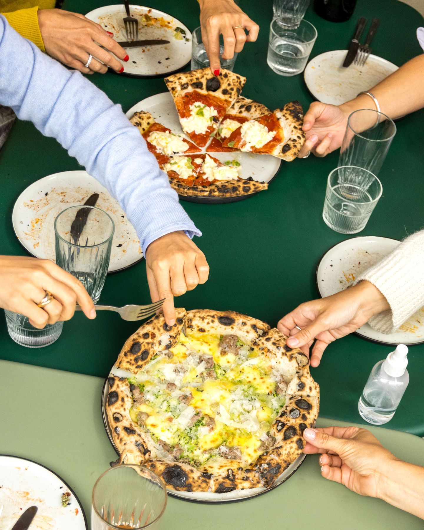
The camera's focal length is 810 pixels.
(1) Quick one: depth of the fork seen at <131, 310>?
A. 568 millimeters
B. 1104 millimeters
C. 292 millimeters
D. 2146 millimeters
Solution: B. 1104 millimeters
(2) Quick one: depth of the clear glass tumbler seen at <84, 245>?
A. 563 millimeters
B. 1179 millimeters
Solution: B. 1179 millimeters
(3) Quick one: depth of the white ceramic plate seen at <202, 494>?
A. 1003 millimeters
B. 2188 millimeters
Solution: A. 1003 millimeters
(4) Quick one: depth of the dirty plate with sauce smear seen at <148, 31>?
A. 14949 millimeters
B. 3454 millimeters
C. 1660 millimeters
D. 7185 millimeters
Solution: C. 1660 millimeters
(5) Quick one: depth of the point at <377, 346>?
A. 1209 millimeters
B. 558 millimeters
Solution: A. 1209 millimeters
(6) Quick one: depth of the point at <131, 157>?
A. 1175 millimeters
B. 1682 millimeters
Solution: A. 1175 millimeters
